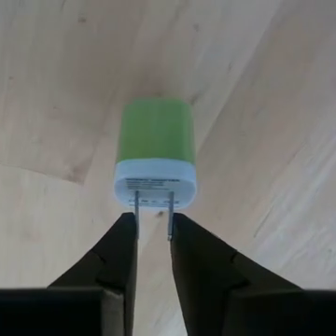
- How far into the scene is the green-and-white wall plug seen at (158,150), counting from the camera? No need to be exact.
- 0.10 m
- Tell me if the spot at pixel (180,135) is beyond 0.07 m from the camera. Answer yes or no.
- yes
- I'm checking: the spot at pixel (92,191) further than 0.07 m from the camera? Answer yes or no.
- yes
